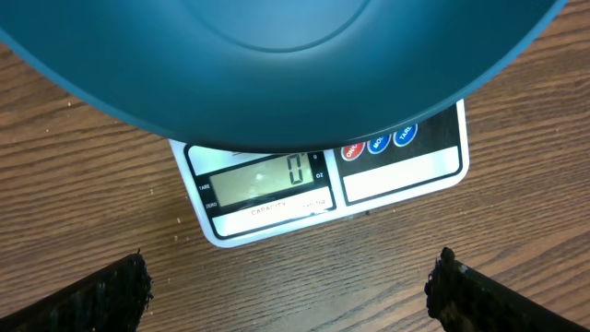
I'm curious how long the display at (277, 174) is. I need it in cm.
around 5.1 centimetres
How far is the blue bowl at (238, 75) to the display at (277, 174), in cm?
It's about 5.5 centimetres.
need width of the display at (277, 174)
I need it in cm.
It's about 1.7 centimetres across.
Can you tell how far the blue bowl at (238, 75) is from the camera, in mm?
129 millimetres.
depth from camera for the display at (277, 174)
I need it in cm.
Depth: 15.8 centimetres.
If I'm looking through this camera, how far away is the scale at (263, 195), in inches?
Looks like 6.3 inches.
